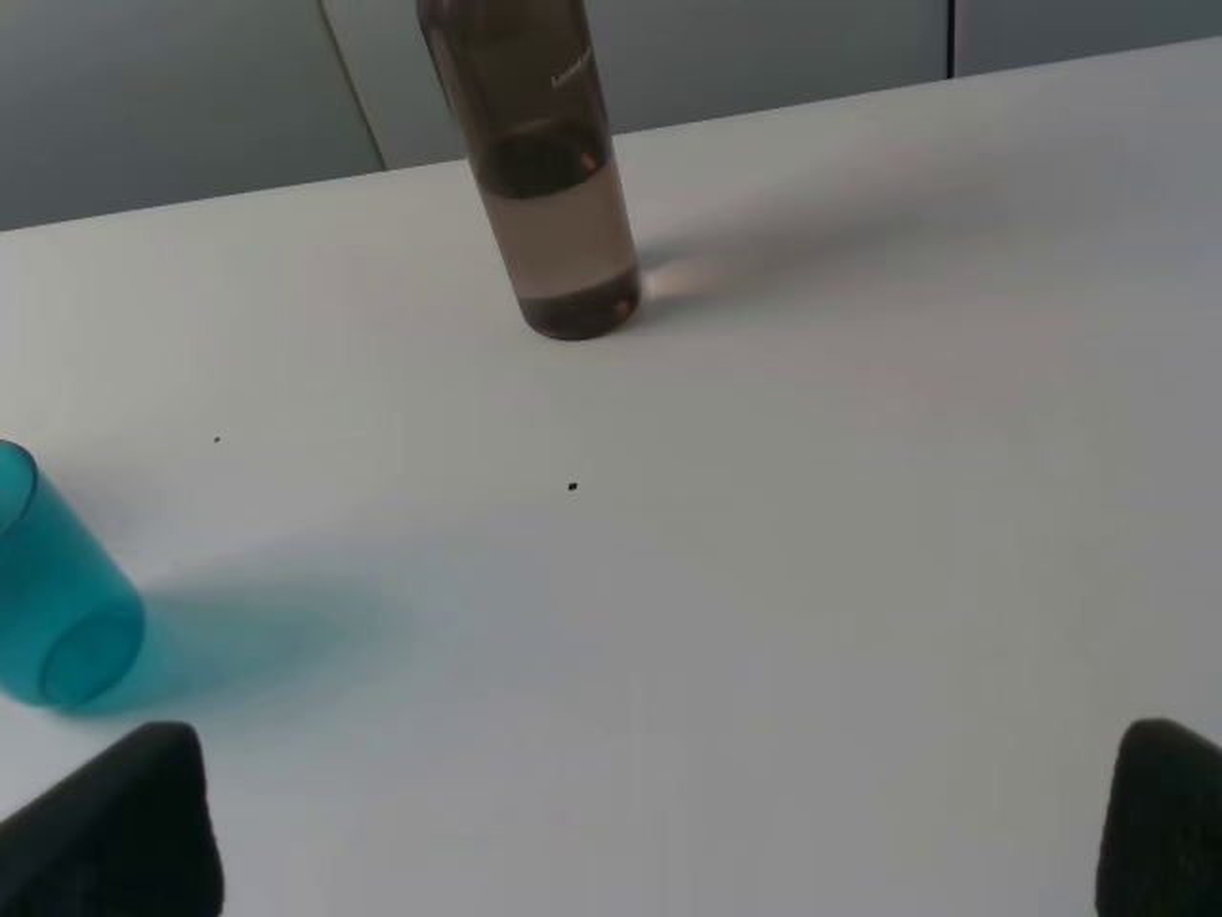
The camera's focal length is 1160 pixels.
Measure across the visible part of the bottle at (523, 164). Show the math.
Physical size: about 6.3 cm
Edges: (475, 175), (612, 146)
Size in the image = sqrt((612 - 475)^2 + (175 - 146)^2) = 140 px
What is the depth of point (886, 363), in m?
0.528
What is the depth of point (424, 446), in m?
0.542
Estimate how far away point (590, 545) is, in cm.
48.7
